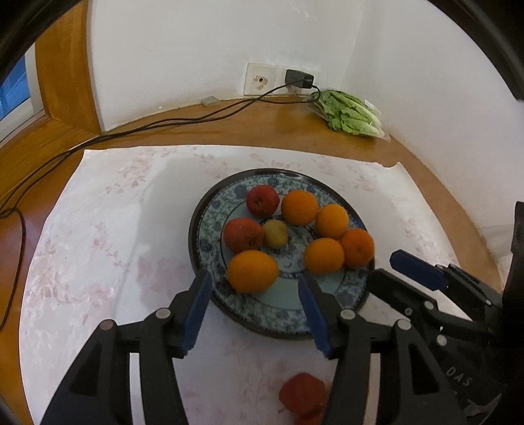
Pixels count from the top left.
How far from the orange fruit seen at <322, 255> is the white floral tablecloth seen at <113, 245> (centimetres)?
18.7 centimeters
